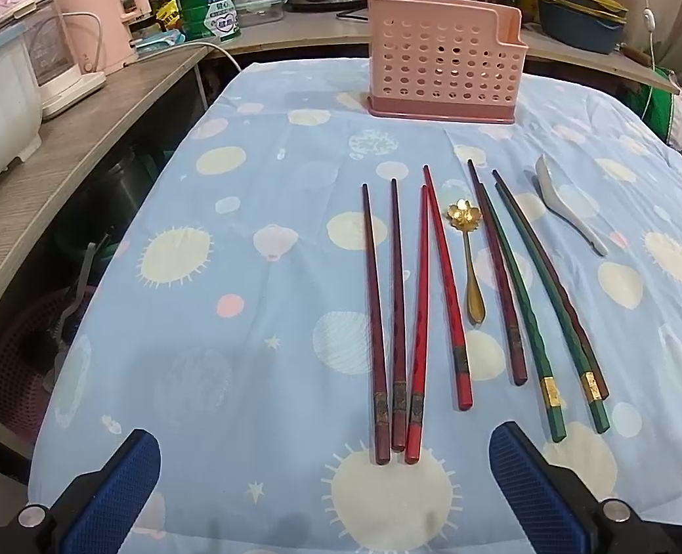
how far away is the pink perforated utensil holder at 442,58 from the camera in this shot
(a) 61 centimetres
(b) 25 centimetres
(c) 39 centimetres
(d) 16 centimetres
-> c
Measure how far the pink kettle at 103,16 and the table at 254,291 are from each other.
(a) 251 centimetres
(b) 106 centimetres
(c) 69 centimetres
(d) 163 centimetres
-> c
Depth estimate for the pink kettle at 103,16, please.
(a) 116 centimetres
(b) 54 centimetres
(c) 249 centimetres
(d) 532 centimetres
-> b
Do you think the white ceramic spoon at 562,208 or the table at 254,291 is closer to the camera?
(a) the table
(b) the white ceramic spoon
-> a
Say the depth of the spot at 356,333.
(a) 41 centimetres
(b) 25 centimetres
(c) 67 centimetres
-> b
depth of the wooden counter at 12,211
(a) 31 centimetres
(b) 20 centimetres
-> a
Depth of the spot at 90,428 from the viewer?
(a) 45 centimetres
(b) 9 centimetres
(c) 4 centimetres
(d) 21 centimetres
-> d
